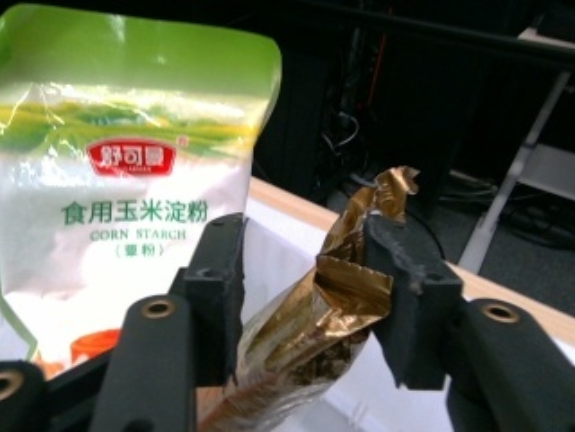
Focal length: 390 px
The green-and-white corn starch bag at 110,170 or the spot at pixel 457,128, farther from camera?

The spot at pixel 457,128.

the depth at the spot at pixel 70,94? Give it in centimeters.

About 17.2 centimeters.

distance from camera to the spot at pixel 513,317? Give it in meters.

About 0.067 meters.

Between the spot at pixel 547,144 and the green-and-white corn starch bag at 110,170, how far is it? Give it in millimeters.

About 1541 millimeters.

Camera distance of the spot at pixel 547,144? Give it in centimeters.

About 136.5 centimeters.

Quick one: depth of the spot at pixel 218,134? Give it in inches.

About 7.8 inches.

